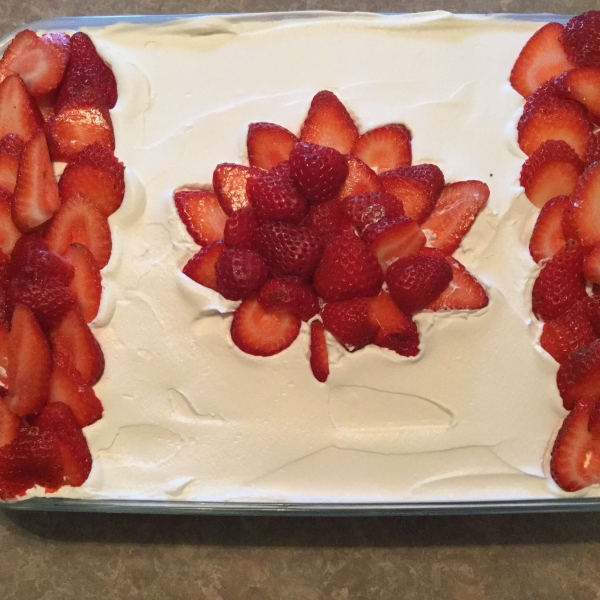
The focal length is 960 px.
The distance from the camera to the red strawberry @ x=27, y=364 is 442 millimeters.
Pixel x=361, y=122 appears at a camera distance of 484 millimeters.
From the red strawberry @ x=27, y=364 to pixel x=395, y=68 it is 236 millimeters.
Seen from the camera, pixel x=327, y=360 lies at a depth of 454 millimeters.
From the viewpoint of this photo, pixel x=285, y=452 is 455 millimeters away.
